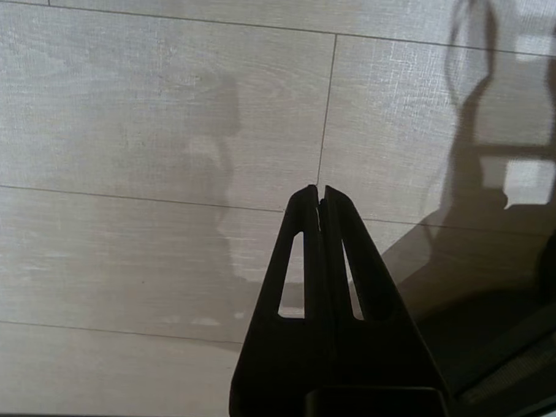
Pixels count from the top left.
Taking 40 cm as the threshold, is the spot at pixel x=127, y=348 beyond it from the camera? yes
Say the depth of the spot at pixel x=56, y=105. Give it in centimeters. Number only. 44.1
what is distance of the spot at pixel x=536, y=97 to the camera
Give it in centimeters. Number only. 41.7
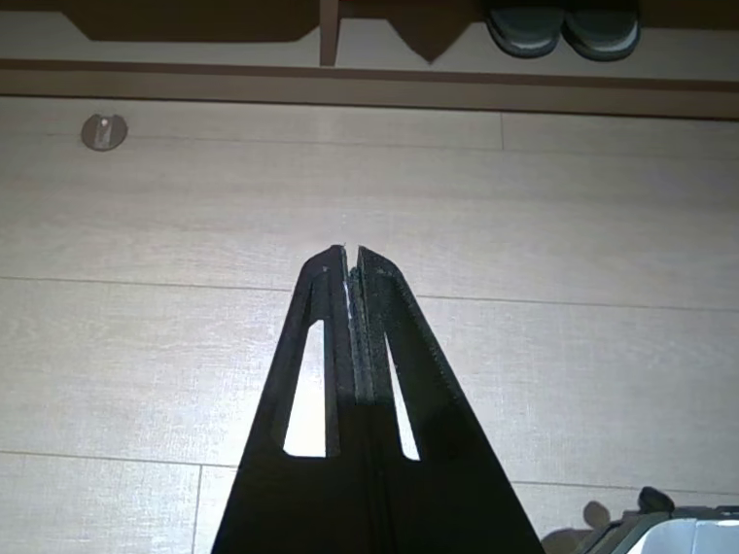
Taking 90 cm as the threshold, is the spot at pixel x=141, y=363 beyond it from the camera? no
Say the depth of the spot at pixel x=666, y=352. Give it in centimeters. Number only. 73.7
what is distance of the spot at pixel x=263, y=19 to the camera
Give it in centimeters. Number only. 76.5
